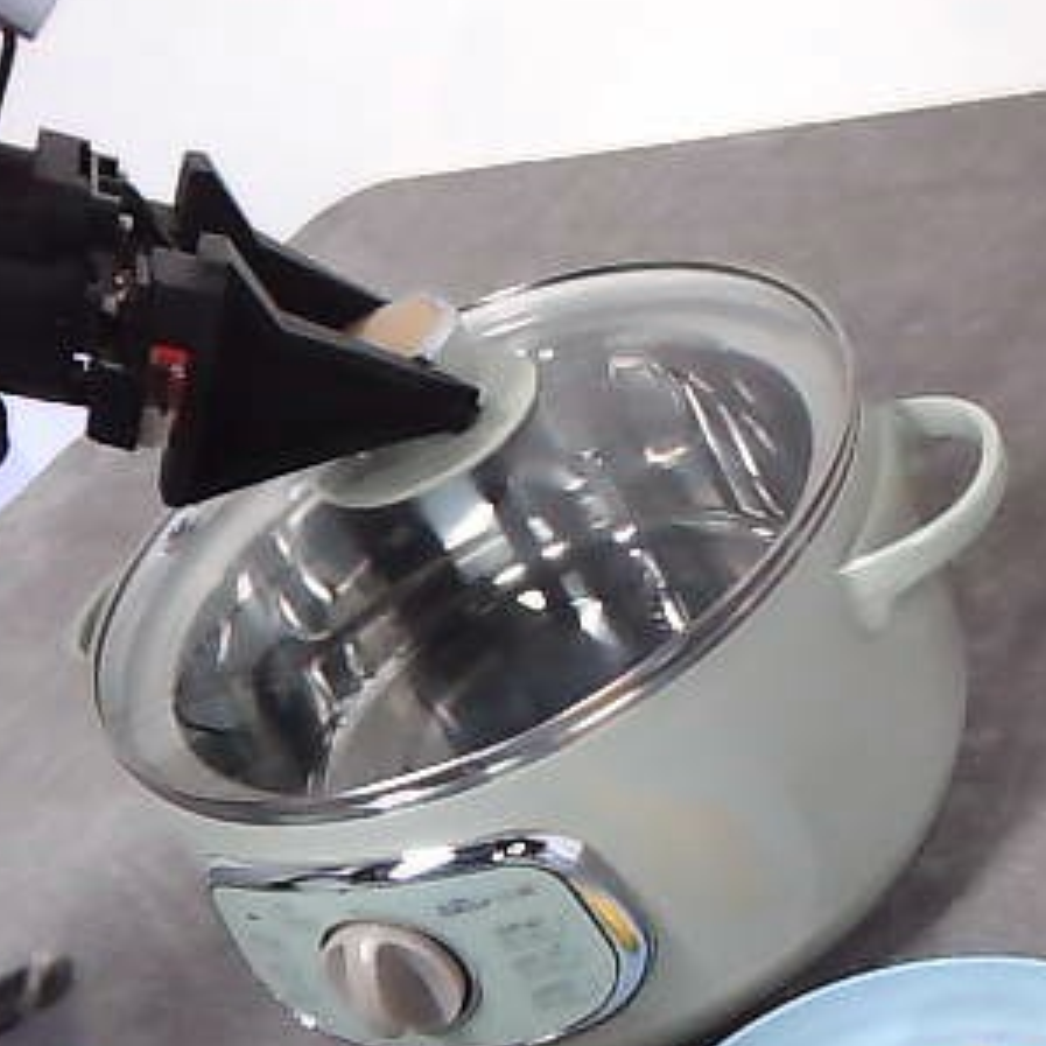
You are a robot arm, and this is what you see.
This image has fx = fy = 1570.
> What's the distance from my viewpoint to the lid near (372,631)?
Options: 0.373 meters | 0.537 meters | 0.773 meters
0.537 meters
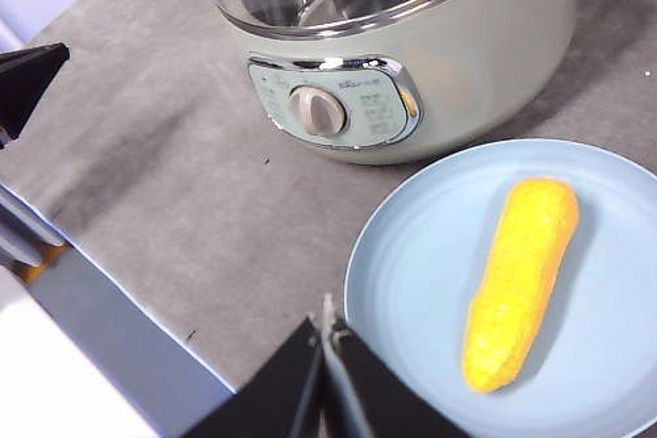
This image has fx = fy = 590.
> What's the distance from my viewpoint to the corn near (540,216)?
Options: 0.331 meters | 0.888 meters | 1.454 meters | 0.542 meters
0.331 meters
